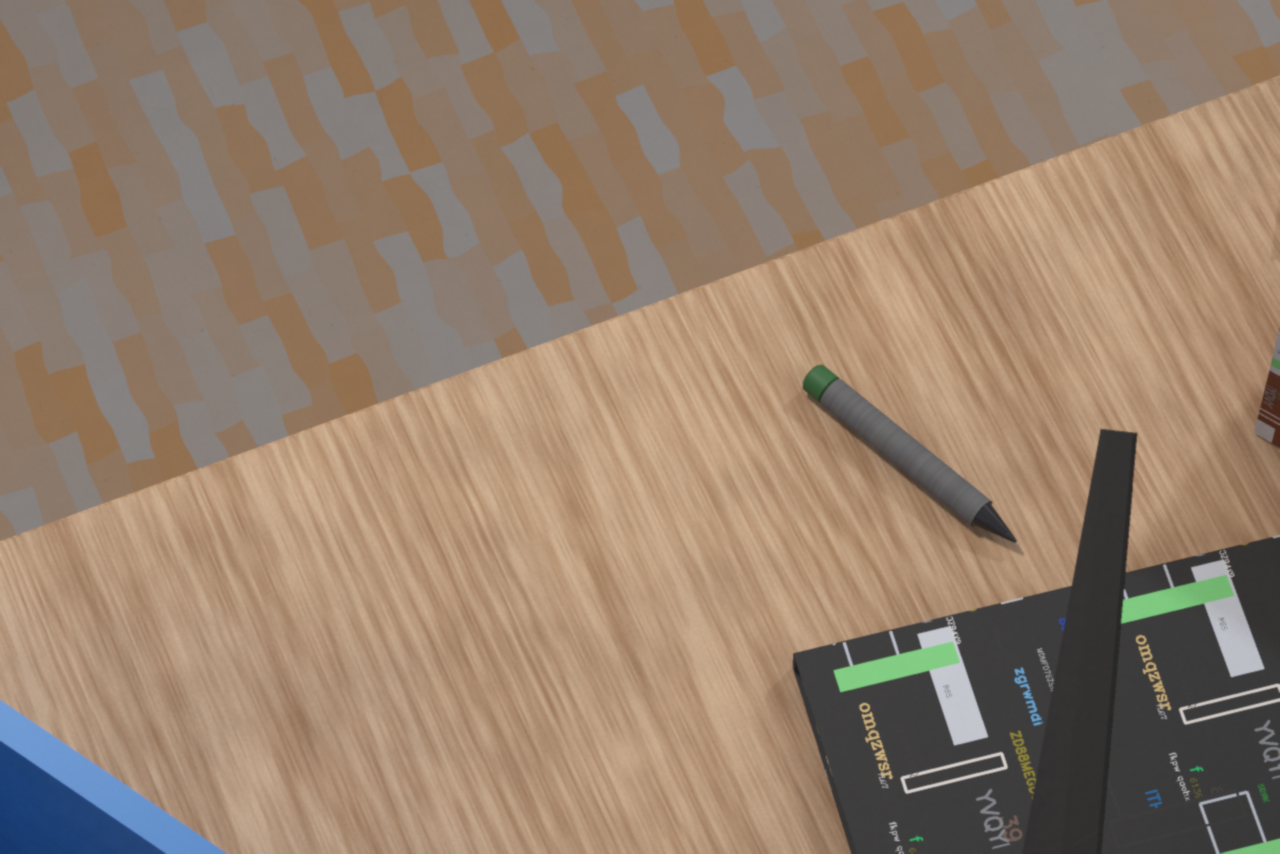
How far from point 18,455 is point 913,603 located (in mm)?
1150

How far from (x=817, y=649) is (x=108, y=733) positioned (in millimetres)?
219

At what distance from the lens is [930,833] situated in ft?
4.496

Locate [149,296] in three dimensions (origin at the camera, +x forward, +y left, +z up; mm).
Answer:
(2537, 273, 73)

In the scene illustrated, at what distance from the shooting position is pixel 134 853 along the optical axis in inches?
47.76

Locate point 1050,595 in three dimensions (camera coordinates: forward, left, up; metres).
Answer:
(1.409, -0.127, -0.052)

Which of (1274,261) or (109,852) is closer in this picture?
(109,852)

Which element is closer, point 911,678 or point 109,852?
point 109,852

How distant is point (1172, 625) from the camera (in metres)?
1.404

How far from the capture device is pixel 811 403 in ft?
4.771

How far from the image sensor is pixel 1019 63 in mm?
2612

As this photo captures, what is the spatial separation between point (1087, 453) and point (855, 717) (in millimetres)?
124

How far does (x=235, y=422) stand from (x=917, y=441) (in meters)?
1.105

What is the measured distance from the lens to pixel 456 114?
2.595m

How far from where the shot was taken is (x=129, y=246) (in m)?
2.553

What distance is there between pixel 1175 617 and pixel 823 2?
1.265 meters

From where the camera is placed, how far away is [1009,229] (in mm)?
1485

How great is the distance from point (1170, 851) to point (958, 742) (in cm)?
7.2

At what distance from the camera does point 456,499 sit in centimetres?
143.7

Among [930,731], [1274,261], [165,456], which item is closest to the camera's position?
[930,731]

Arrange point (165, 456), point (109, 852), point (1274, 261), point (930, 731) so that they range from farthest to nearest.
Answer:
point (165, 456), point (1274, 261), point (930, 731), point (109, 852)

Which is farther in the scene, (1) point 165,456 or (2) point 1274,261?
(1) point 165,456

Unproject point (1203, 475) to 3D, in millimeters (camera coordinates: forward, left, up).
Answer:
(1442, -178, -15)
